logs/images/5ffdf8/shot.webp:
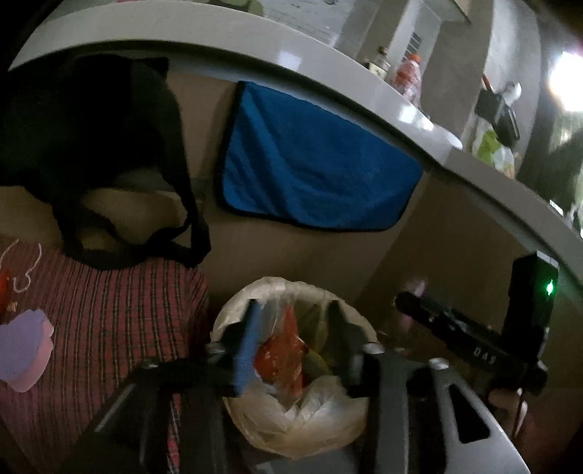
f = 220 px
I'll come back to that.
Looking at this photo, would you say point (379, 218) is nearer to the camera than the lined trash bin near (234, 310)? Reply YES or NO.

NO

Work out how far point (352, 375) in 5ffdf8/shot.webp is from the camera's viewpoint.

68 millimetres

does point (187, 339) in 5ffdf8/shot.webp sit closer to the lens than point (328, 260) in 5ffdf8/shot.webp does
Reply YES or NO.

YES

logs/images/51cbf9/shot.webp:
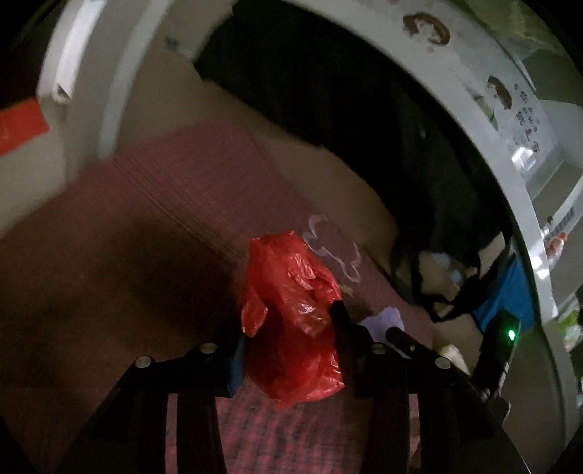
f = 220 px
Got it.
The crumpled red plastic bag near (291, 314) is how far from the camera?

97 millimetres

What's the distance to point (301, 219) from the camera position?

335 millimetres

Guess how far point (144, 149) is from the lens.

215 millimetres

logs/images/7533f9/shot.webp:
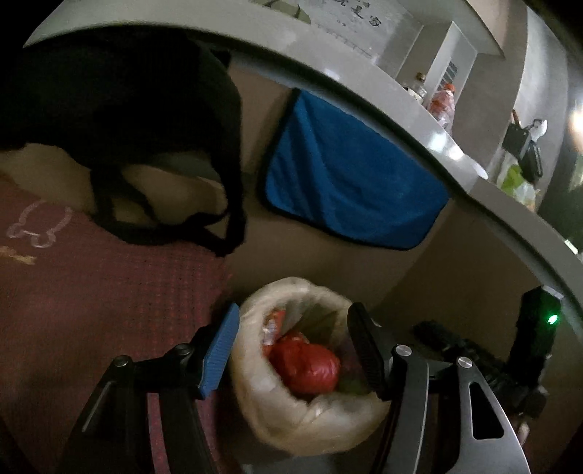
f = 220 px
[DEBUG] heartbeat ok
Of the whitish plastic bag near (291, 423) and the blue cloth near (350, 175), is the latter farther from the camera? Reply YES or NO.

YES

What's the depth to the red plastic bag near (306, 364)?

247 millimetres

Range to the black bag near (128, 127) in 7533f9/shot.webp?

181 millimetres

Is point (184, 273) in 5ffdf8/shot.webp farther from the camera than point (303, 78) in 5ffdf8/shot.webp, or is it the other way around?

point (184, 273) in 5ffdf8/shot.webp

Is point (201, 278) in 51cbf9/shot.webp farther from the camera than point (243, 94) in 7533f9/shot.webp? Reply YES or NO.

NO

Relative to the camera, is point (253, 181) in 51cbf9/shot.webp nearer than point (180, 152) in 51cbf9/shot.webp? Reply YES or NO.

NO

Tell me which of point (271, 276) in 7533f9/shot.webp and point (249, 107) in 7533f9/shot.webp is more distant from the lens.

point (271, 276) in 7533f9/shot.webp

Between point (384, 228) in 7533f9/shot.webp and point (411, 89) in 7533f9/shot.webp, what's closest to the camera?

point (384, 228) in 7533f9/shot.webp

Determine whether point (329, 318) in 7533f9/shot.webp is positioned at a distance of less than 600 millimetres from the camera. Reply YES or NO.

YES

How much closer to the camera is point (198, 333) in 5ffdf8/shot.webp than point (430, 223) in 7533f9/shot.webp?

136 millimetres

